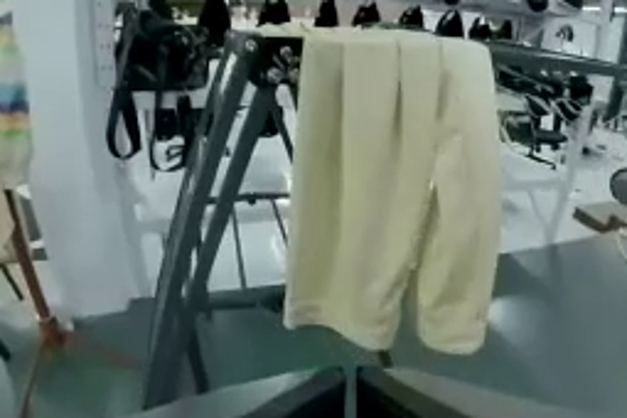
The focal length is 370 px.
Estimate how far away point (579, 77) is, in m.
1.454
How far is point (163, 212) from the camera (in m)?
1.224
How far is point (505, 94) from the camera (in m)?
1.600
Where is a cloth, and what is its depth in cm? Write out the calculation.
Pixel: (397, 195)
Edge pixels: (292, 184), (501, 196)
Size in the image = √((501 − 292)² + (196 − 184)²) = 209 px
True size ≈ 25.1 cm
Distance = focal length × true size / size in the image = 370 × 25.1 / 209 = 44.4 cm
